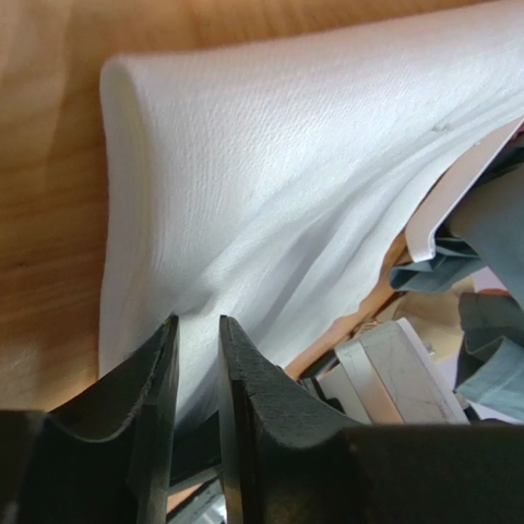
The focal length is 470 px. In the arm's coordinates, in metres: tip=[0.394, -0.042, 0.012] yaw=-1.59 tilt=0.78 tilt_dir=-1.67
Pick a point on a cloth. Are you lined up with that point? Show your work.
Cloth: pixel (285, 141)
Spot straight below the gripper: (197, 324)
Offset right in the picture ≈ 0.011 m
Offset up in the picture ≈ 0.072 m
Picture right, in the arm's axes = (cos(yaw), sin(yaw)) = (cos(-1.59), sin(-1.59)) = (-0.019, -1.000)
Picture up, in the arm's axes = (-sin(yaw), cos(yaw)) = (1.000, -0.019)
Move = offset right · picture right + offset up · picture up = 0.011 · (-0.019, -1.000) + 0.072 · (1.000, -0.019) = (0.072, -0.012) m
New position = tip + move = (0.394, -0.042) + (0.072, -0.012) = (0.466, -0.054) m
Length of the move = √(0.072² + (-0.012)²) = 0.073 m
Lined up (within 0.02 m)? 0.073 ≥ 0.02, so no
